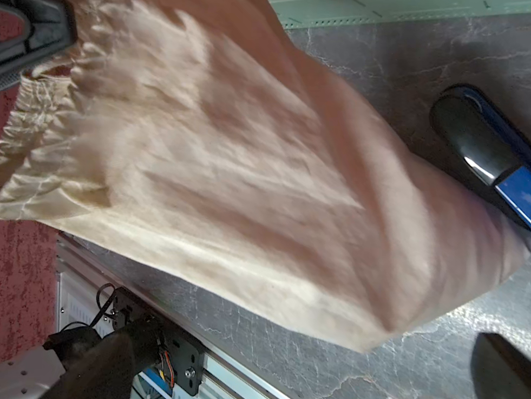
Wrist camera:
Q: To place the bag near (189, 146) at the blue stapler, which direction across the image would it travel, left or right?
[1] right
[2] left
A: 1
Q: Quick question: up or down in the image to get the gripper closer to the bag near (189, 146)?
[1] up
[2] down
A: 1
Q: Which way, closer to the camera or farther from it, must the bag near (189, 146) be carried to arrive at the blue stapler?
[1] farther
[2] closer
A: 1
